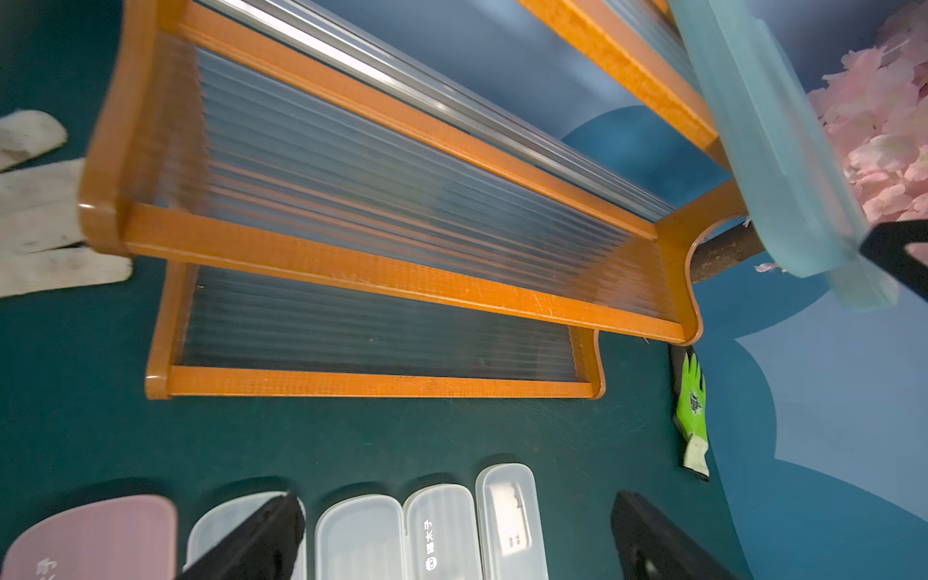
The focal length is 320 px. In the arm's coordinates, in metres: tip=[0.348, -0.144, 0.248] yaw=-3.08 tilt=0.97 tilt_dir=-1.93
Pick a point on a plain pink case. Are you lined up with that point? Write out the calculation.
Plain pink case: at (114, 538)
Where the gripper would land, going straight down: (318, 472)
Offset right in the image ≈ -0.118 m
Offset up in the image ≈ -0.034 m
Image right, in the arm's axes = (cos(yaw), sin(yaw)) = (cos(-3.08), sin(-3.08)) = (-0.998, -0.062)
Image up, in the arm's axes = (-sin(yaw), cos(yaw)) = (0.062, -0.998)
Move = offset right · image right + offset up · image up = -0.118 · (-0.998, -0.062) + (-0.034) · (0.062, -0.998) = (0.116, 0.041) m
Target = tip + move = (0.348, -0.144) + (0.116, 0.041) = (0.464, -0.103) m
Distance to move = √(0.116² + 0.041²) = 0.123 m
Lined up (within 0.02 m)? 0.123 ≥ 0.02, so no
